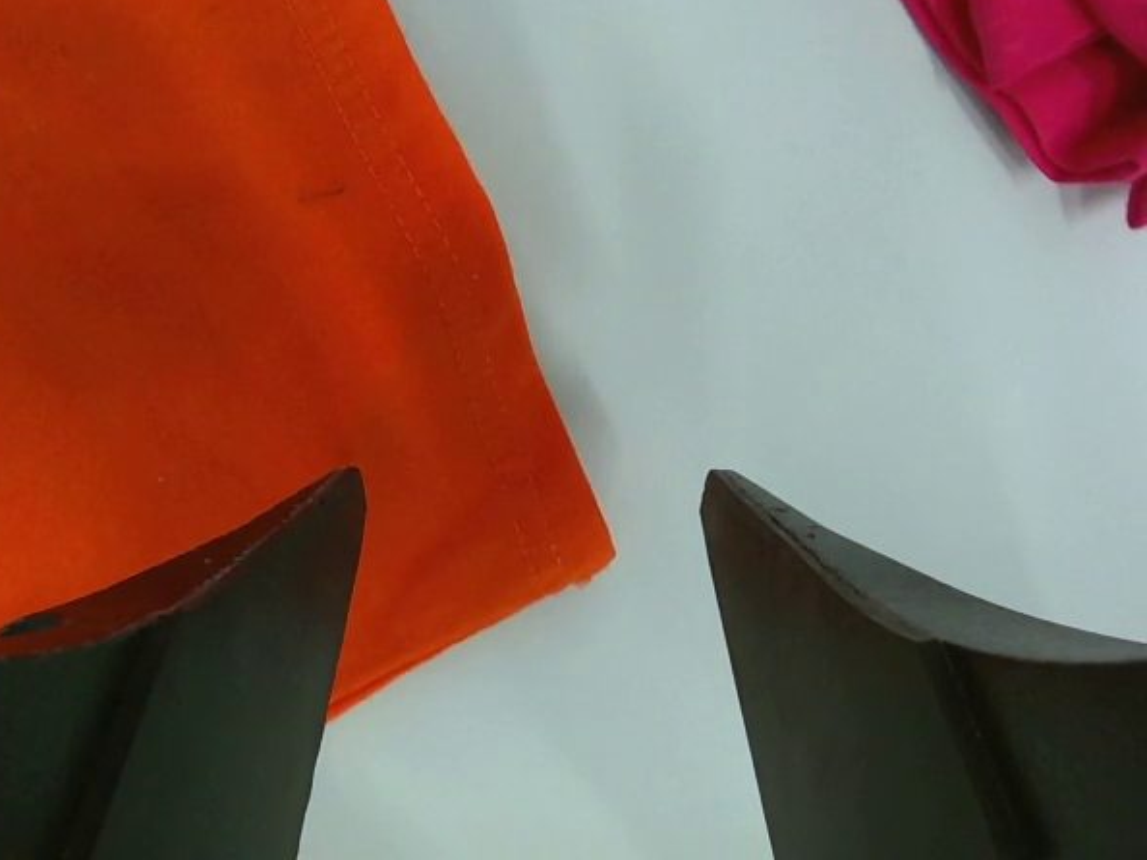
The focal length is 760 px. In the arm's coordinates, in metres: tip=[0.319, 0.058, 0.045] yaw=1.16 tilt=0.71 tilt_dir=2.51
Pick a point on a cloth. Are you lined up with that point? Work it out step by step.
Cloth: at (213, 275)
Spot straight below the gripper: (511, 450)
Error right in the image ≈ -0.062 m
Error up in the image ≈ 0.042 m
Image right, in the arm's axes = (cos(yaw), sin(yaw)) = (cos(1.16), sin(1.16)) = (0.399, 0.917)
Image up, in the arm's axes = (-sin(yaw), cos(yaw)) = (-0.917, 0.399)
Move = error right × image right + error up × image up = -0.062 × (0.399, 0.917) + 0.042 × (-0.917, 0.399) = (-0.063, -0.040) m
New position = tip + move = (0.319, 0.058) + (-0.063, -0.040) = (0.256, 0.018) m
Length of the move = √((-0.063)² + (-0.040)²) = 0.075 m
Lined up (within 0.02 m)? 0.075 ≥ 0.02, so no
